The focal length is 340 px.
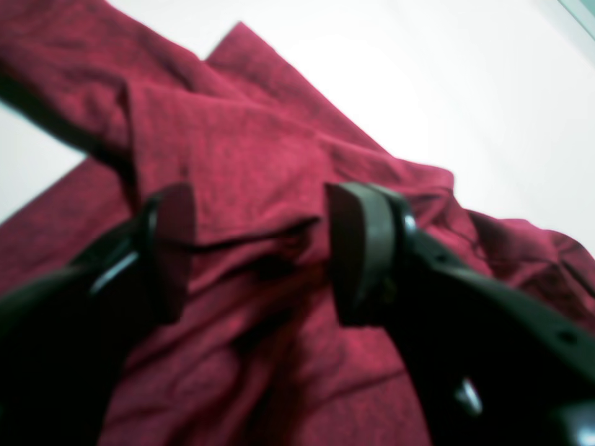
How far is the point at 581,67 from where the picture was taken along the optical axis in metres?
0.339

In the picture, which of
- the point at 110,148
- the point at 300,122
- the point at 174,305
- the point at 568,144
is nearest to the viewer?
the point at 174,305

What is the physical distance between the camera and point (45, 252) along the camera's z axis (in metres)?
0.105

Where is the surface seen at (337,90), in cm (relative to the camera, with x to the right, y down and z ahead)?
(2.1, -7.2, 18.6)

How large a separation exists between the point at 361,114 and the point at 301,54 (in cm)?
4.6

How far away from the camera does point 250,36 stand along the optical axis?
0.166 metres

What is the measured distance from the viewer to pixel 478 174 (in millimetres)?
218

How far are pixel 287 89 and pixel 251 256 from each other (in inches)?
3.47

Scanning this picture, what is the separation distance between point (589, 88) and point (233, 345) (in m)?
0.397

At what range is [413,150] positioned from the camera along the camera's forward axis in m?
0.199

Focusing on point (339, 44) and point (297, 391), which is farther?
point (339, 44)

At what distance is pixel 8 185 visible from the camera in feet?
0.344

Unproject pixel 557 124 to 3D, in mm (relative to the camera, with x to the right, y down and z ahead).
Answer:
(203, -77, 283)

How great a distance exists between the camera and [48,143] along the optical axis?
0.114 metres

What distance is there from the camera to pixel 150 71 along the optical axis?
0.450 feet

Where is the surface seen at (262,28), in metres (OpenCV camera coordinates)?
(-0.019, -0.102, 0.177)

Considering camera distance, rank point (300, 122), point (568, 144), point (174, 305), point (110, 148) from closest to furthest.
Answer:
1. point (174, 305)
2. point (110, 148)
3. point (300, 122)
4. point (568, 144)

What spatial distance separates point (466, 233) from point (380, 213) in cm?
12.0

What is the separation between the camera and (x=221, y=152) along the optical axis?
137 mm

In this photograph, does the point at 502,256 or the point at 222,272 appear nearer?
the point at 222,272

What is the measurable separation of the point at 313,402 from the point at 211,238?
72mm

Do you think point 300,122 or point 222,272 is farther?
point 300,122

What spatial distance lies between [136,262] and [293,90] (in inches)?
4.86
